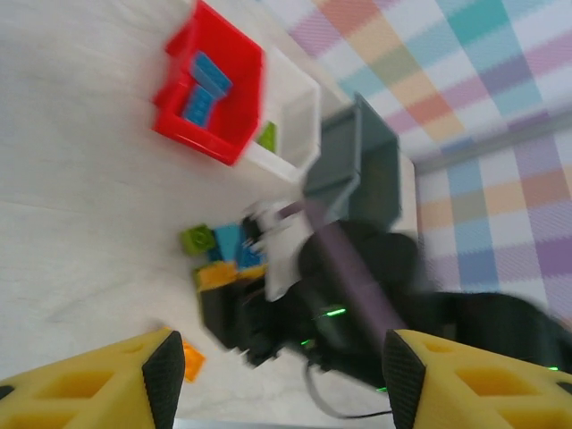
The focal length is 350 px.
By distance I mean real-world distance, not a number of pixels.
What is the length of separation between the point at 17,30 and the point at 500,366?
476 millimetres

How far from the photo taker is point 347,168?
574mm

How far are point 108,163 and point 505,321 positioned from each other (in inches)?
15.49

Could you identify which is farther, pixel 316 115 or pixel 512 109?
pixel 512 109

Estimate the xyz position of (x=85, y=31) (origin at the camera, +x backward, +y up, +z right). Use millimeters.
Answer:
(-407, 216, -229)

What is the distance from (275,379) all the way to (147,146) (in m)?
0.36

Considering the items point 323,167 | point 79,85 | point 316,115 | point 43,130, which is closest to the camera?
point 43,130

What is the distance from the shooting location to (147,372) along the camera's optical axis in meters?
0.07

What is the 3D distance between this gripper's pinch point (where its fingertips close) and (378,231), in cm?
11.7

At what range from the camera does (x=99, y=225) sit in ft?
1.21

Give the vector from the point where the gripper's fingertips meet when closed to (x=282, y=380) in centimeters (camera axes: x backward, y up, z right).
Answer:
(-40.3, -19.9, 0.2)

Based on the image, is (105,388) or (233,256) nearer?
(105,388)

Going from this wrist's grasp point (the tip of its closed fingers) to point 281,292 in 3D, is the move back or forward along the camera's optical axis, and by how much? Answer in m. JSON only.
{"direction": "forward", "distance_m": 0.167}

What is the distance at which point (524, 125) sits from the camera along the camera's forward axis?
2.959 ft

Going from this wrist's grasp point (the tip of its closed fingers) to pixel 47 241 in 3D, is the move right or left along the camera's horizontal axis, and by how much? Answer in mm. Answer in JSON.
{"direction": "left", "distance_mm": 222}

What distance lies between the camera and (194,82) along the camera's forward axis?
1.655 feet

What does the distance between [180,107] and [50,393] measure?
1.483 feet

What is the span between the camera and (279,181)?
0.59 meters

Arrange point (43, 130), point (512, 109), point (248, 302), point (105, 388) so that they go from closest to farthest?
point (105, 388) < point (248, 302) < point (43, 130) < point (512, 109)

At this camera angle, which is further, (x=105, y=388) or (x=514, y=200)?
(x=514, y=200)

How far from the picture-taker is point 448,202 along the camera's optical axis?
1.01 meters

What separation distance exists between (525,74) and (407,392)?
0.93 meters

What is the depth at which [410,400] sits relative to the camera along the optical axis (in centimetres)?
7.6

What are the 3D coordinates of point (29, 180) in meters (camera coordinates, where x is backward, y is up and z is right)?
(-0.332, 0.034, -0.240)

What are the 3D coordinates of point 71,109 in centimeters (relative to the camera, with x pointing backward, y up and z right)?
(-37.5, 11.5, -22.6)

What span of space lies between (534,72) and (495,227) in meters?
0.37

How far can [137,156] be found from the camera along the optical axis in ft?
1.37
